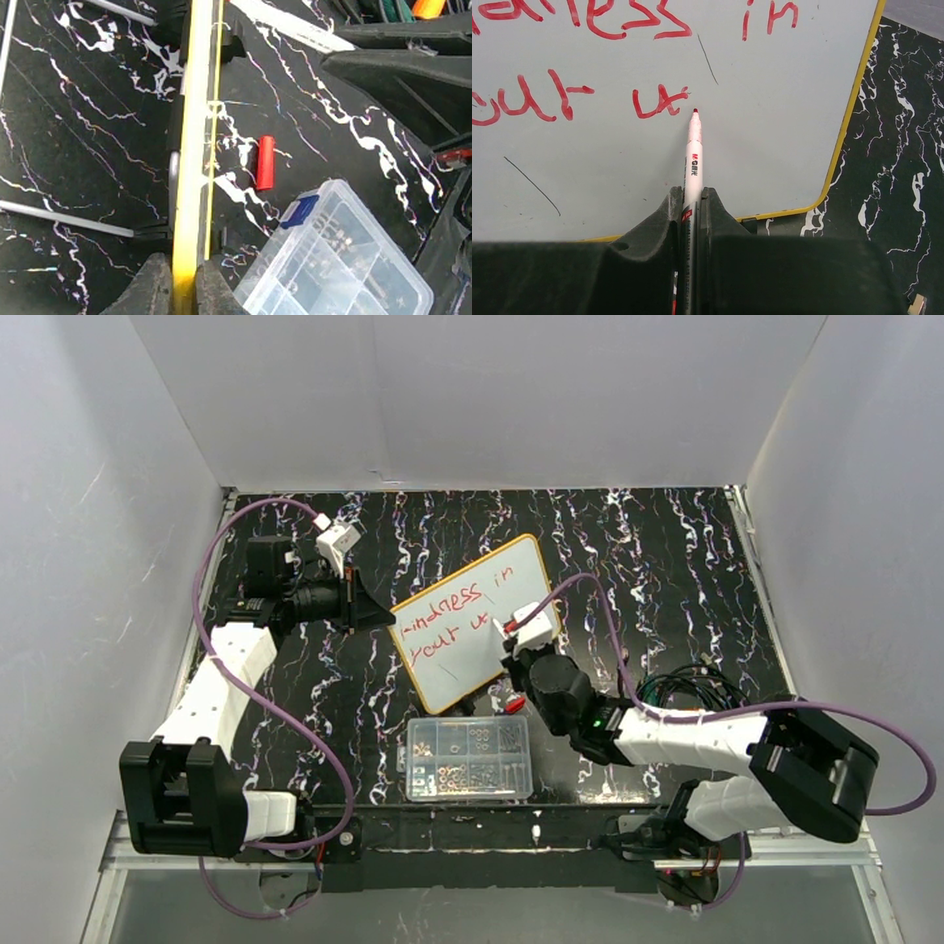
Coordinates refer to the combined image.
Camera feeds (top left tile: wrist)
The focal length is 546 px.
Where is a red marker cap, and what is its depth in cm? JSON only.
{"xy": [266, 161], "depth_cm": 41.0}
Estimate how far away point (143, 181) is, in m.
0.36
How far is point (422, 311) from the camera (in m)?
0.42
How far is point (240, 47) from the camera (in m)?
0.41
